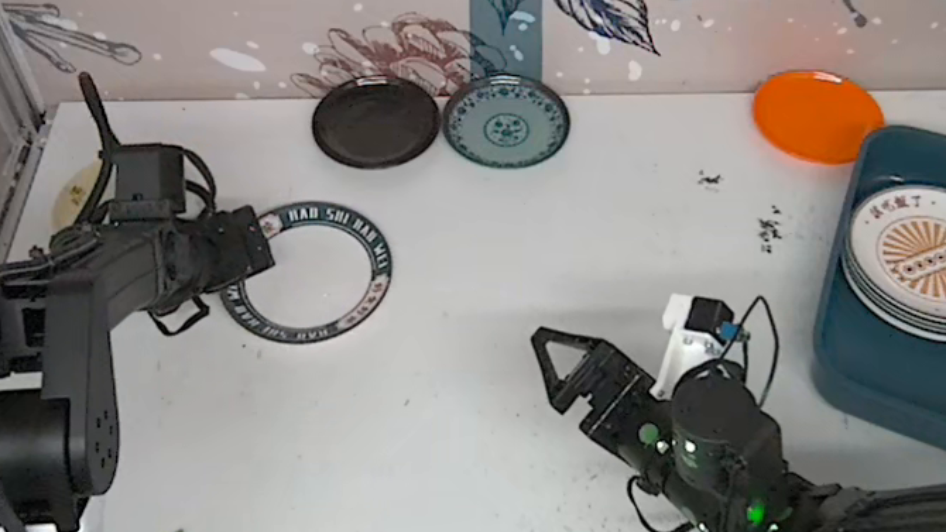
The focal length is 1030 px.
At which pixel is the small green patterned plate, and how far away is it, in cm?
(497, 119), 121.1 cm
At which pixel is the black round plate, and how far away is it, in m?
(373, 126), 1.308 m
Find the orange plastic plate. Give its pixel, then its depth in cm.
(825, 119), 120.5 cm
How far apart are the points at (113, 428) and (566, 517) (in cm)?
44.8
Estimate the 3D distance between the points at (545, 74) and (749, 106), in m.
0.244
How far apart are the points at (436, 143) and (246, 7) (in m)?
0.267
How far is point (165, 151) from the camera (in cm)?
88.0
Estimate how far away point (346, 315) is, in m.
1.032
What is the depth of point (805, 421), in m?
0.974
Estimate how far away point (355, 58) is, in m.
1.226
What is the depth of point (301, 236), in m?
1.092
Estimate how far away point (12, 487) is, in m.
0.553
